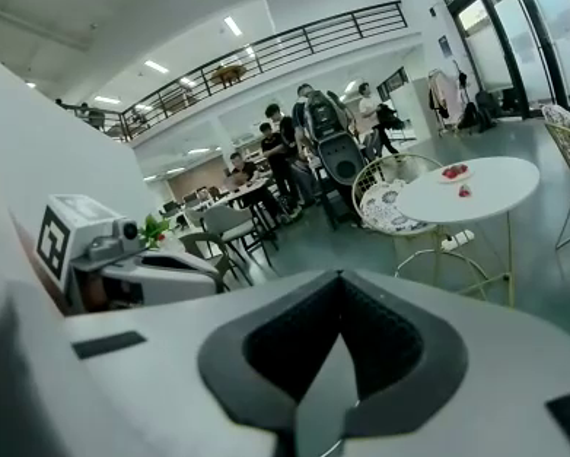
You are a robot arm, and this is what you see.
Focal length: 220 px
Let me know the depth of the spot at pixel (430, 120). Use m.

3.89

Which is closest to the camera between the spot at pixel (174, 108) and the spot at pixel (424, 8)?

spot at pixel (424, 8)

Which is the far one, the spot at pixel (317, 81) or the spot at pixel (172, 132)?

spot at pixel (172, 132)

